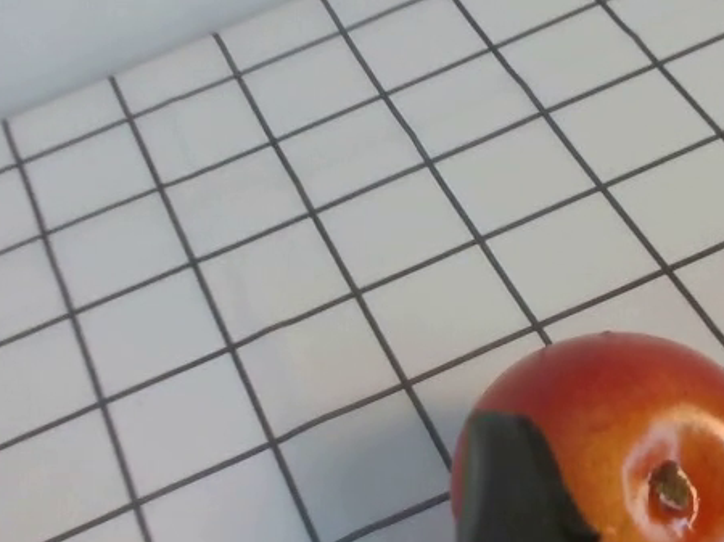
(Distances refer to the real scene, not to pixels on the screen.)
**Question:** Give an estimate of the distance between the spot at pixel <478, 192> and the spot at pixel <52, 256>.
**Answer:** About 16.4 cm.

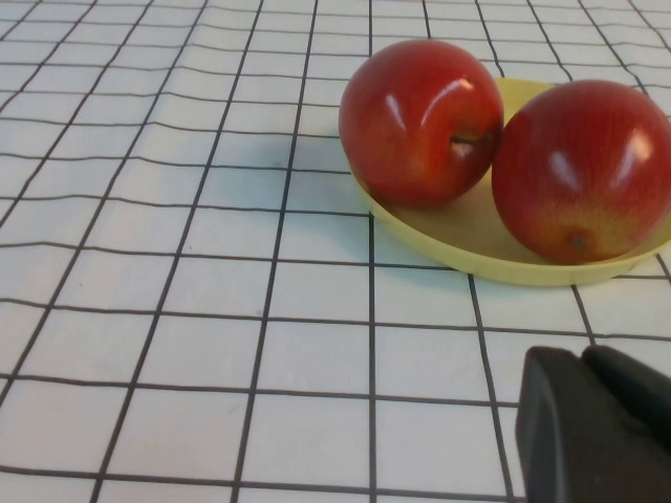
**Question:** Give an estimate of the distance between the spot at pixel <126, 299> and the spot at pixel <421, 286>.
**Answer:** About 14.1 cm.

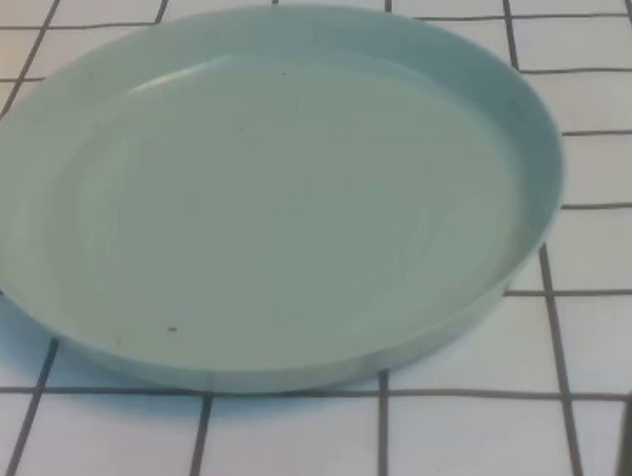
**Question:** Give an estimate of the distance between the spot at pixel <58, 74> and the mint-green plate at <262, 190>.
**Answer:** About 9.6 cm.

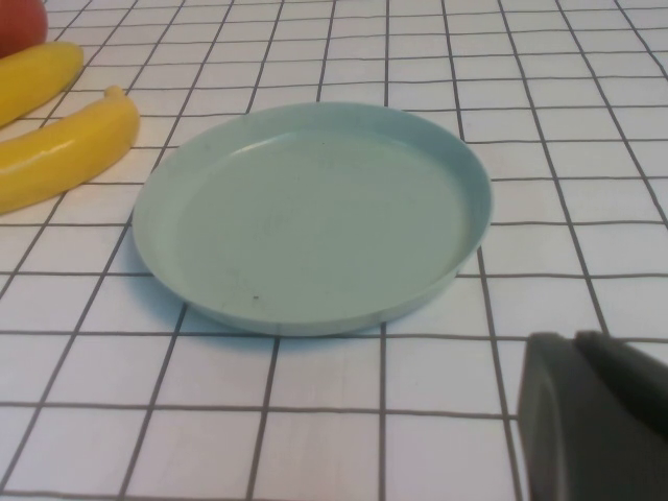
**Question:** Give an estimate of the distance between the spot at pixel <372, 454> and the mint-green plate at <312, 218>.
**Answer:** About 15.4 cm.

